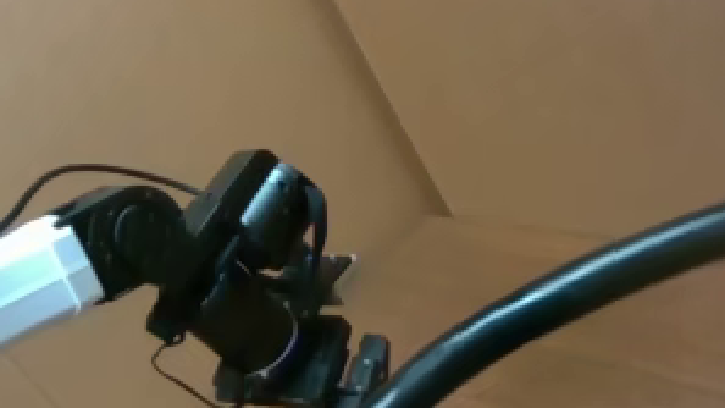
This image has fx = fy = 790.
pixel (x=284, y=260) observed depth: 52.6 centimeters.
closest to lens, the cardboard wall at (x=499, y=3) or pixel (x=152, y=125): The cardboard wall at (x=499, y=3).
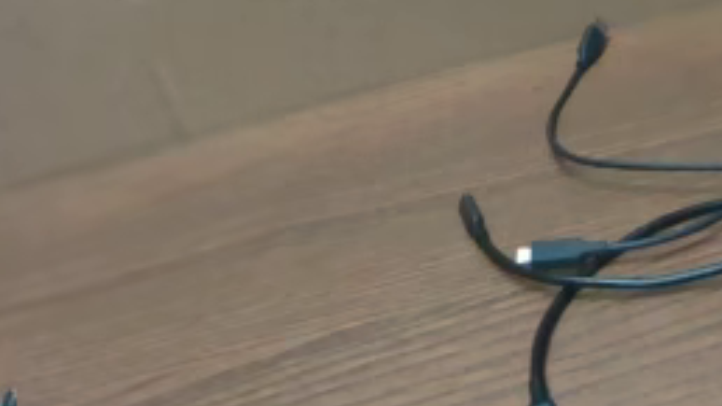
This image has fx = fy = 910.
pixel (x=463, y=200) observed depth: 47.3 centimeters.
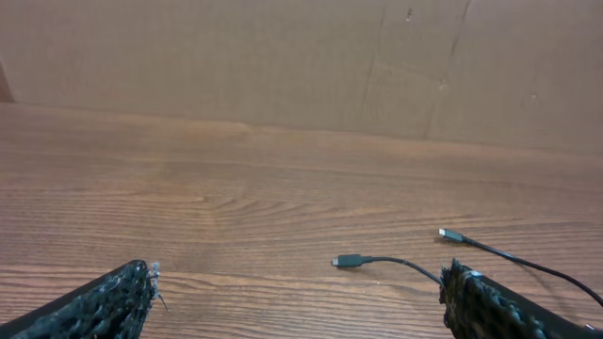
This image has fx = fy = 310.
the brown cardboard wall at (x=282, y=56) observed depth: 55.8 centimeters.
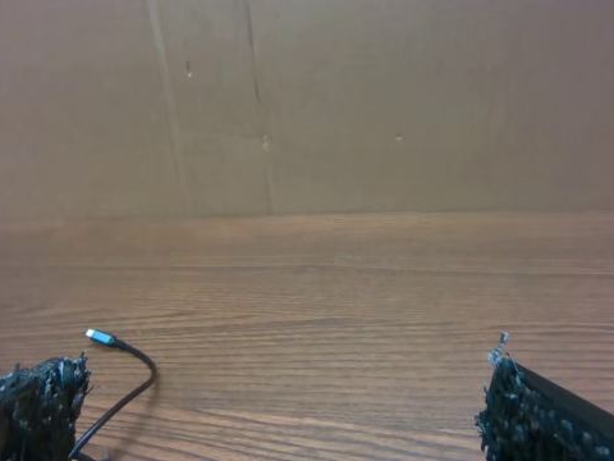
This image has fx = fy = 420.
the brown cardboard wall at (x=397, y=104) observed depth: 56.4 centimeters.
